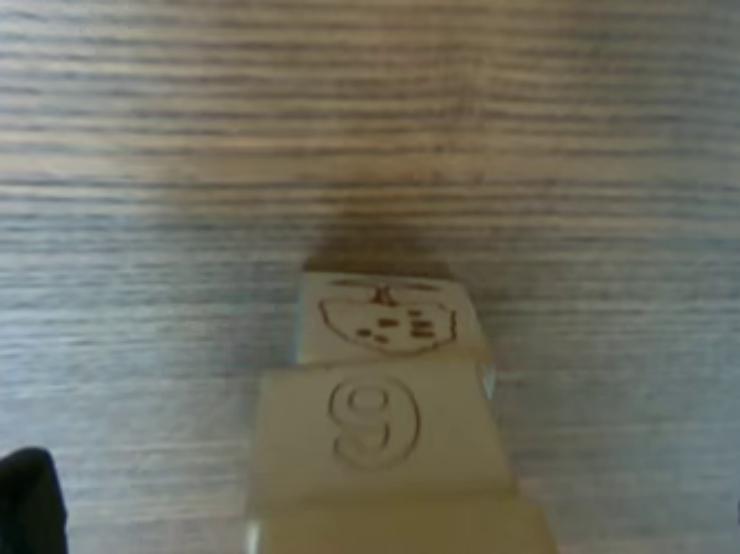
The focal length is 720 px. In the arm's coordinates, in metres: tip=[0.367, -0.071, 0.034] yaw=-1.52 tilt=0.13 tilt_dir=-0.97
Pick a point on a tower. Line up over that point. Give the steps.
Tower: pixel (382, 435)
Where the gripper would land: (385, 318)
Offset right in the image ≈ -0.003 m
Offset up in the image ≈ 0.010 m (measured in the arm's xy plane; from this camera angle, the point appears below the landing spot)
Image right, in the arm's axes = (cos(yaw), sin(yaw)) = (cos(-1.52), sin(-1.52)) = (0.051, -0.999)
Image up, in the arm's axes = (-sin(yaw), cos(yaw)) = (0.999, 0.051)
Move = offset right × image right + offset up × image up = -0.003 × (0.051, -0.999) + 0.010 × (0.999, 0.051) = (0.010, 0.004) m
Target = tip + move = (0.367, -0.071) + (0.010, 0.004) = (0.377, -0.067) m
Length of the move = √(0.010² + 0.004²) = 0.011 m
Lined up already (within 0.02 m)? 0.011 < 0.02, so yes
